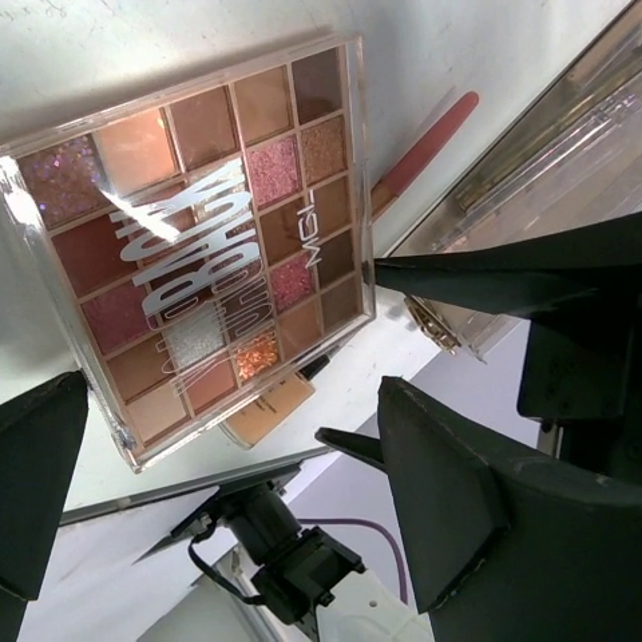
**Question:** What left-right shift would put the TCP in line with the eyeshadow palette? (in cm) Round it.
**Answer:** From here, 1 centimeter left.

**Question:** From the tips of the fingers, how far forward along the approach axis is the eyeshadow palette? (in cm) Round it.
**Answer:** Approx. 3 centimeters.

